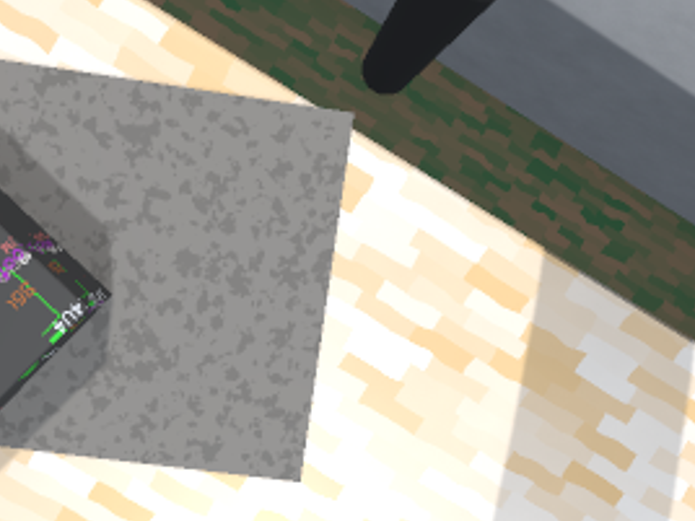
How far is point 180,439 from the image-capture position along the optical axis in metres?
0.335

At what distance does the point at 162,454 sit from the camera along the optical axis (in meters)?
0.335

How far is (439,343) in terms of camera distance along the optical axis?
0.347 m

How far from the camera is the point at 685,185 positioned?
1025 millimetres

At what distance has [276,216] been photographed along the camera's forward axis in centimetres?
32.9

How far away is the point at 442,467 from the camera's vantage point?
0.354 meters

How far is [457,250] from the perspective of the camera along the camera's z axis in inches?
13.50
